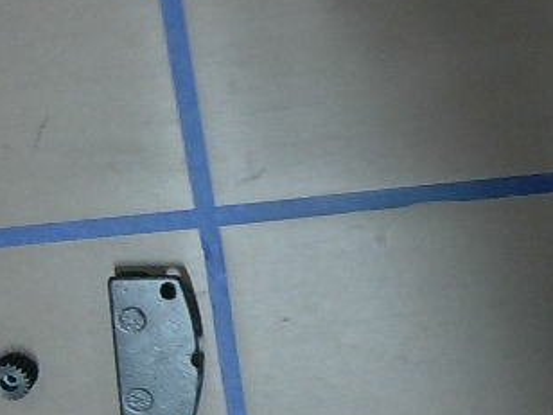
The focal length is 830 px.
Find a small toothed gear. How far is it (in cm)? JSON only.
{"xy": [15, 374], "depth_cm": 41.5}
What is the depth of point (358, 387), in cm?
43.0
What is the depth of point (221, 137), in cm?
38.9
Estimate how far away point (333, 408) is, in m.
0.433
